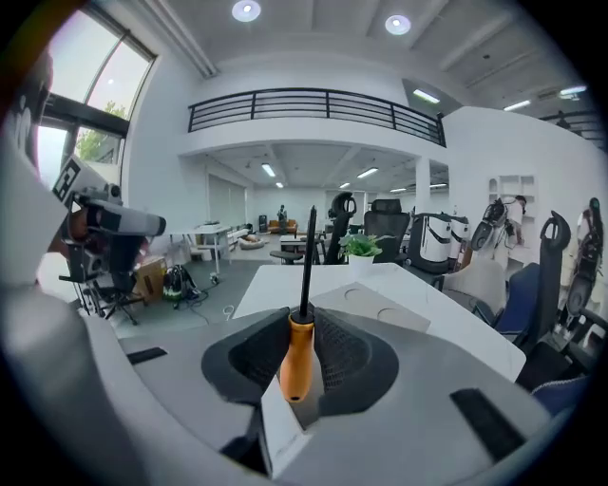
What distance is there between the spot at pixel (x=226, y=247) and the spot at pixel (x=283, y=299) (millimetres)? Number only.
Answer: 3595
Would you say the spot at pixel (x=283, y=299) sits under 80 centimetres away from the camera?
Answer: yes
